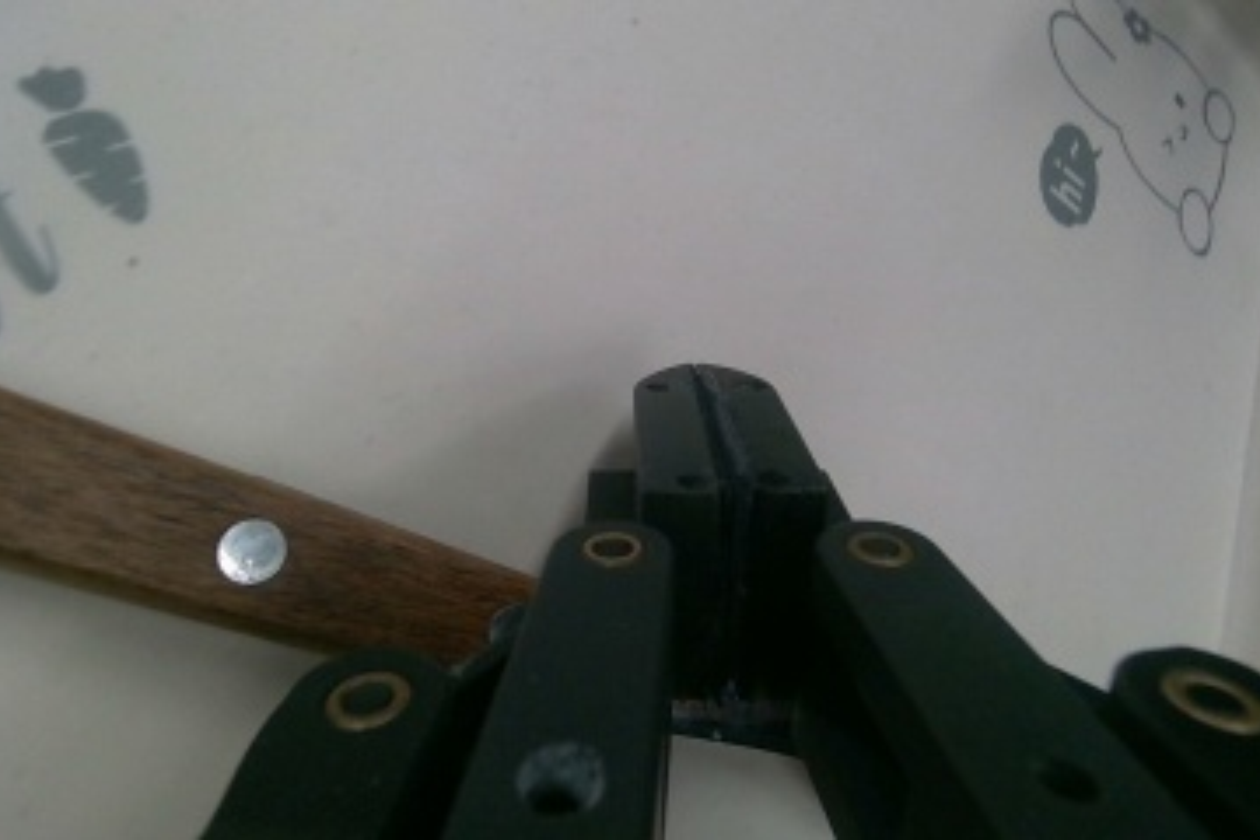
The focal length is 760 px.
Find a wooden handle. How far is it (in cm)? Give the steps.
Position in the image: (141, 523)
Opposite edges: (161, 598), (208, 463)
Span in pixels = sqrt((208 - 161)^2 + (598 - 463)^2) = 143 px
Actual span ≈ 1.5 cm
Distance from the camera = focal length * actual span / span in pixels = 760 * 1.5 / 143 = 8.0 cm
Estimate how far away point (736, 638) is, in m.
0.080
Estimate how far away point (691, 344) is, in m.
0.120
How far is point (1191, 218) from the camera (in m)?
0.198
